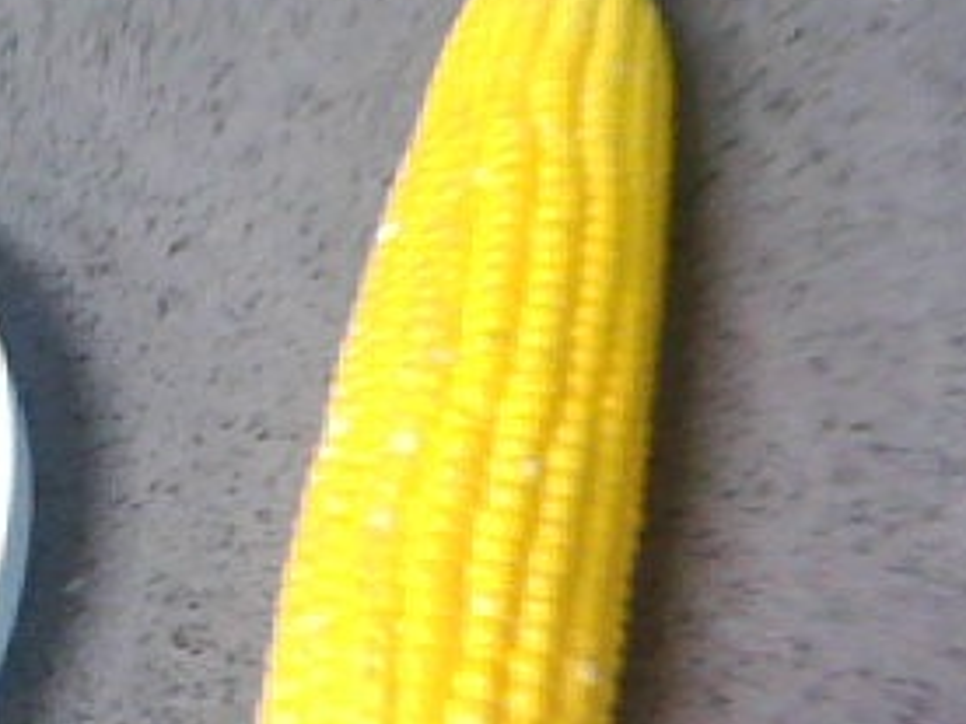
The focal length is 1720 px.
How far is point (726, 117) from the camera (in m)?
0.324
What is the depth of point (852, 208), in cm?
31.0
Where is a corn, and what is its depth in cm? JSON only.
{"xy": [449, 620], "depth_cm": 24.0}
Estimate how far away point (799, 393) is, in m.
0.296
